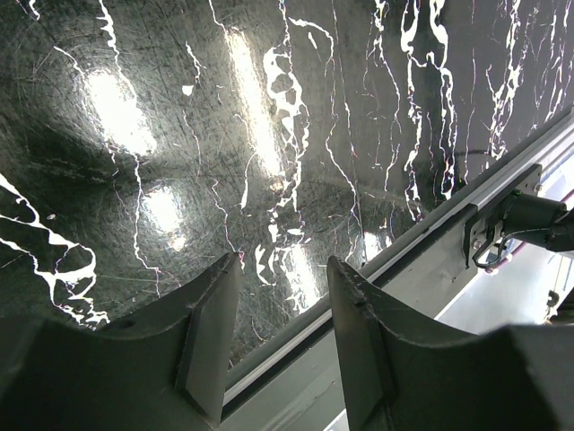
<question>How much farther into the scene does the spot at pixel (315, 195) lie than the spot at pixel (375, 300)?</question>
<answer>17.0 centimetres</answer>
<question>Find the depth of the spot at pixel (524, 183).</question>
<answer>49.5 centimetres</answer>
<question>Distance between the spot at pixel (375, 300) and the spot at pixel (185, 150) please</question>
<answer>14.2 centimetres</answer>
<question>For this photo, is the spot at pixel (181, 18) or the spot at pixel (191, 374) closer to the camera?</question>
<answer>the spot at pixel (191, 374)</answer>
